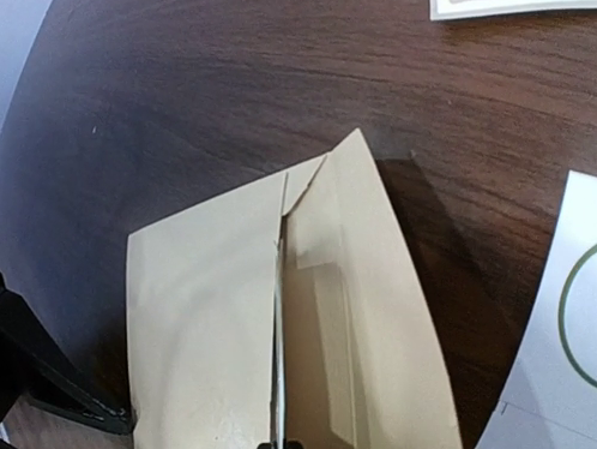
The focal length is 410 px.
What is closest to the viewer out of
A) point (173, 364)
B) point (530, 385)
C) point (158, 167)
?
point (530, 385)

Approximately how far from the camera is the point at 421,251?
0.317 feet

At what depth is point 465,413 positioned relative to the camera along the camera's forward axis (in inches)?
3.21

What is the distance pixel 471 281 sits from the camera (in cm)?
8.8

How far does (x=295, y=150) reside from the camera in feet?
0.414

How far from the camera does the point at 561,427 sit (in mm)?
67

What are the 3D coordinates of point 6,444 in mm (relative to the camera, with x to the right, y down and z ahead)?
(-106, 80, 106)

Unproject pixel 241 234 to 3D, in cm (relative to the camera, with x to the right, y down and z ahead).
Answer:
(-1.8, 0.3, 13.1)

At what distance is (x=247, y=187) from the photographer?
0.134 m

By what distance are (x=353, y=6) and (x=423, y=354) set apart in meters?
0.109

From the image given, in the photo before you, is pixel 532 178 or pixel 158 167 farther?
pixel 158 167

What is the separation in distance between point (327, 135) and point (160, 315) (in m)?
0.093

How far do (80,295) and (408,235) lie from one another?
0.590 feet

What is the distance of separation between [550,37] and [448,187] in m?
0.050

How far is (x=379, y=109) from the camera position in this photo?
0.110 metres

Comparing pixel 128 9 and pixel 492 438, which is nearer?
pixel 492 438

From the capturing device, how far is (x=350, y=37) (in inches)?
4.77

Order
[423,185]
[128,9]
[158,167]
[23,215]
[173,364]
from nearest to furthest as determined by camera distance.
[423,185], [173,364], [158,167], [128,9], [23,215]

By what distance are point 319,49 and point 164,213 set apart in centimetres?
8.9

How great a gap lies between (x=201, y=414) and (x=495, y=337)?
0.098m

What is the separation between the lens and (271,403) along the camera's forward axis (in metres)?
0.109

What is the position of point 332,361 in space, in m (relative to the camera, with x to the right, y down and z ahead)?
(0.009, 0.035, 0.100)

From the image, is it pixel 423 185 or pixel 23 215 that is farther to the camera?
pixel 23 215
